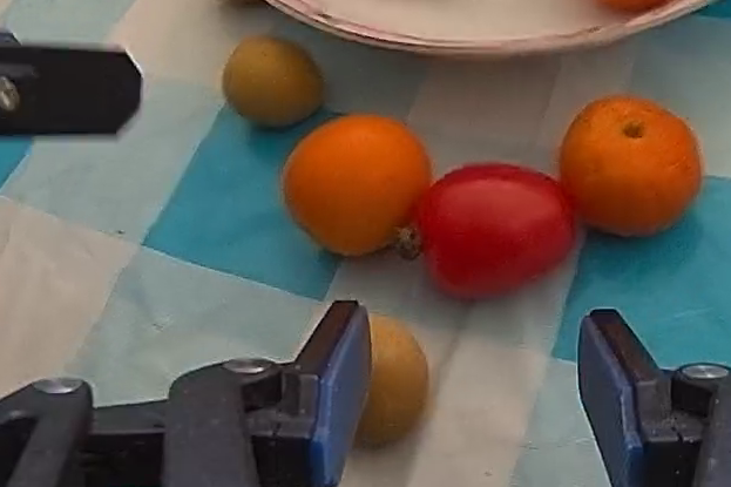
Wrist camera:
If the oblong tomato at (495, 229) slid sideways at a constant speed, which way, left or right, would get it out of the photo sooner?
right
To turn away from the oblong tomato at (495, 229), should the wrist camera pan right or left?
left
